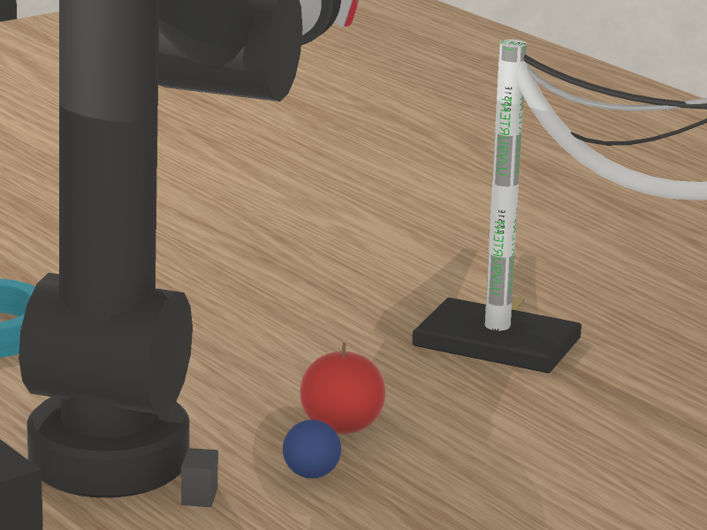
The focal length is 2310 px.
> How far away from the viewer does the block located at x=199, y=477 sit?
The camera is separated from the block located at x=199, y=477 by 152 centimetres.
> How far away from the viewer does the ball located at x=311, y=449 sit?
The camera is separated from the ball located at x=311, y=449 by 155 centimetres.
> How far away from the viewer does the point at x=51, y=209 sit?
The camera is separated from the point at x=51, y=209 by 202 centimetres.
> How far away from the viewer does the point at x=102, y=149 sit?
The camera is separated from the point at x=102, y=149 by 147 centimetres.
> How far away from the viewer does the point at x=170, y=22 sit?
The camera is separated from the point at x=170, y=22 by 158 centimetres.
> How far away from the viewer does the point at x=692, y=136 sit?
The camera is separated from the point at x=692, y=136 by 225 centimetres.
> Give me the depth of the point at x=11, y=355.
The photo places the point at x=11, y=355 at a depth of 174 centimetres.
